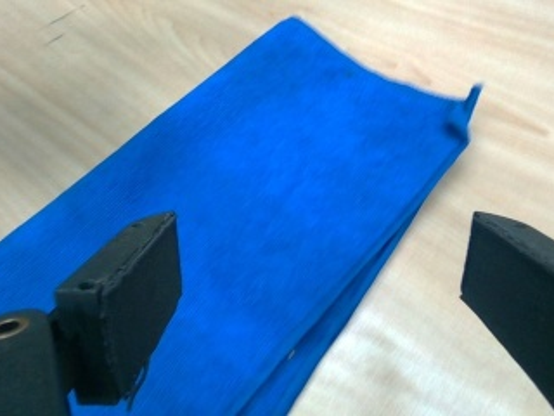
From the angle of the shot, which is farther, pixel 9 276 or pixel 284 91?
pixel 284 91

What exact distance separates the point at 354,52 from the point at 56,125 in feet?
0.650

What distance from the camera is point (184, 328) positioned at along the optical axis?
6.31 inches

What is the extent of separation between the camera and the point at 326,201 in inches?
7.46

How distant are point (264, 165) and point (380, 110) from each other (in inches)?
3.01

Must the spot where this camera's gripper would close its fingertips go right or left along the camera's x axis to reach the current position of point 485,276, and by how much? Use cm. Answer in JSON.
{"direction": "right", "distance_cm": 3.5}

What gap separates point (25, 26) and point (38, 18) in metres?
0.013

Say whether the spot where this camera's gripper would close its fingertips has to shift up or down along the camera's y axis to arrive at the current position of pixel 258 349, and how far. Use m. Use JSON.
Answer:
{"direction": "down", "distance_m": 0.052}

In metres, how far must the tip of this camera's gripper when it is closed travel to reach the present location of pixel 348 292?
0.067

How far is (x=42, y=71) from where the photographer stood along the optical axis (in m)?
0.268

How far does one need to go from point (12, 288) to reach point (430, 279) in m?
0.188

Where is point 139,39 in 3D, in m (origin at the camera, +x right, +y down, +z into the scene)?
(-0.101, -0.124, 0.278)

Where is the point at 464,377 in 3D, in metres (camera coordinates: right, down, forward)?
(0.076, 0.068, 0.148)

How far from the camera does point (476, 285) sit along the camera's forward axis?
0.089 meters

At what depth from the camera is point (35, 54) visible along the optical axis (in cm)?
27.8

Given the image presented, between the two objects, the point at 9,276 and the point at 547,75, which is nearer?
the point at 9,276

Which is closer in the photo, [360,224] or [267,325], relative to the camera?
[267,325]

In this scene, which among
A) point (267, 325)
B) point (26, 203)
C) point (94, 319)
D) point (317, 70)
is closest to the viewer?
point (94, 319)

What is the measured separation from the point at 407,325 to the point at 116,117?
0.206m

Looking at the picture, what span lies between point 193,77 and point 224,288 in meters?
0.152

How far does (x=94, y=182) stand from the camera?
0.653 feet

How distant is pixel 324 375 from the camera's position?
0.154 m

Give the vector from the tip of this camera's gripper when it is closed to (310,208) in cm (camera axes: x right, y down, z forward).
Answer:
(0.4, -0.6, 7.6)

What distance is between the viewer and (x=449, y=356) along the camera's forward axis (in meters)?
0.153

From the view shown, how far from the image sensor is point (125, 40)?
278mm

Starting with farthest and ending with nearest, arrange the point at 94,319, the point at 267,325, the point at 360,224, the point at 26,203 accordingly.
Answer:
the point at 26,203 > the point at 360,224 > the point at 267,325 > the point at 94,319

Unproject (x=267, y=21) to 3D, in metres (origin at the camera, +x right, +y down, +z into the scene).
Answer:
(-0.007, -0.137, 0.276)
